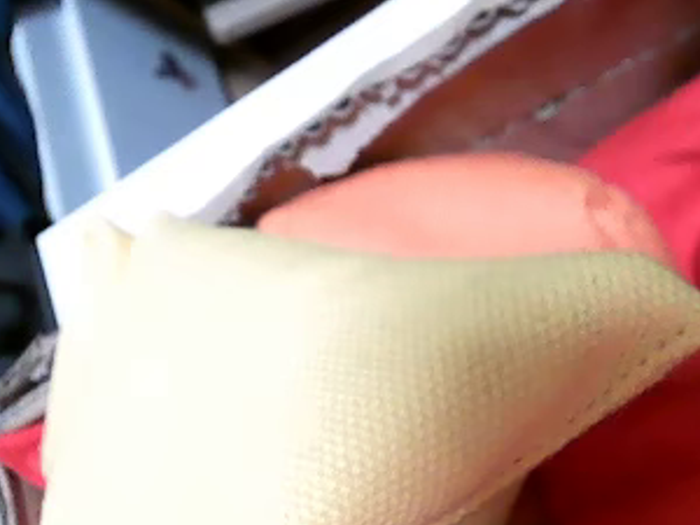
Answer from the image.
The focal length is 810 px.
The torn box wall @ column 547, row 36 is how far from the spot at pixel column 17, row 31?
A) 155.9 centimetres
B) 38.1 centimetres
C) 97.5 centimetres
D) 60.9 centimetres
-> D
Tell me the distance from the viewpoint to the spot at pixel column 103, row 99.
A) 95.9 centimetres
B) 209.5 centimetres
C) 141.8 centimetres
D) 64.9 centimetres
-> D
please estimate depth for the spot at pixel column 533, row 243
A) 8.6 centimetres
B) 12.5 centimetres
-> B
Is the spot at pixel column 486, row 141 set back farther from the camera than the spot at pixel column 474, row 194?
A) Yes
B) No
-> A
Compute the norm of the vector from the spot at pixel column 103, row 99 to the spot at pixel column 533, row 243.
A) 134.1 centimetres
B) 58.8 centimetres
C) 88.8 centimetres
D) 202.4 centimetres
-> B
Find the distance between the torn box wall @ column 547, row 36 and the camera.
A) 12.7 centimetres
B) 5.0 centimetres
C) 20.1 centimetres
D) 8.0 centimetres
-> A
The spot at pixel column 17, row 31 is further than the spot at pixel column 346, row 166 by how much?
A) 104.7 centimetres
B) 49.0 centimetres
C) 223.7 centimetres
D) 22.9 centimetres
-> B
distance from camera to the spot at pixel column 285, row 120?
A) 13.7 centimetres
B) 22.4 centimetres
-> B
